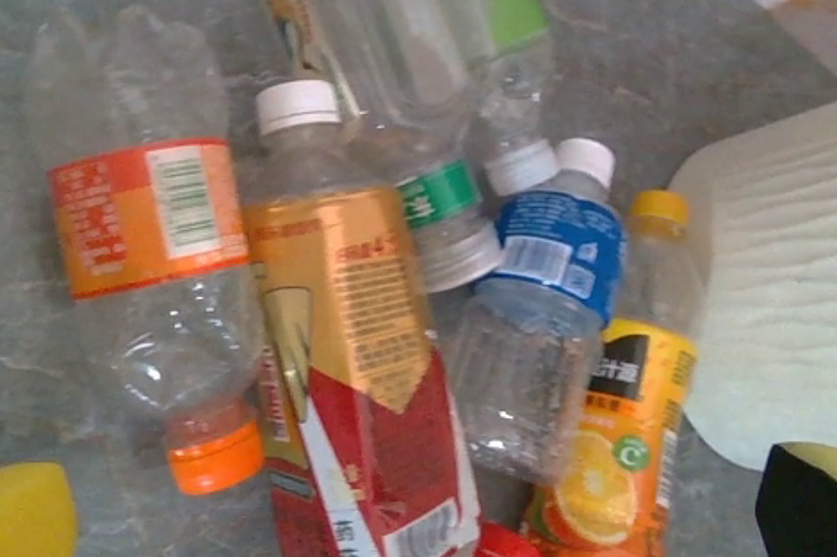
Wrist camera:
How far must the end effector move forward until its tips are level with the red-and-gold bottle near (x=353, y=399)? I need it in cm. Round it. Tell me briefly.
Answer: Something like 11 cm.
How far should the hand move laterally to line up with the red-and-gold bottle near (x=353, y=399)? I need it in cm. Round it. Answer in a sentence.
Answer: It comes to 2 cm left.
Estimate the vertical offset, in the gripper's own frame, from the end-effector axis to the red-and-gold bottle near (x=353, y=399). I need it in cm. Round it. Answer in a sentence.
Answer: You'd move 8 cm down.
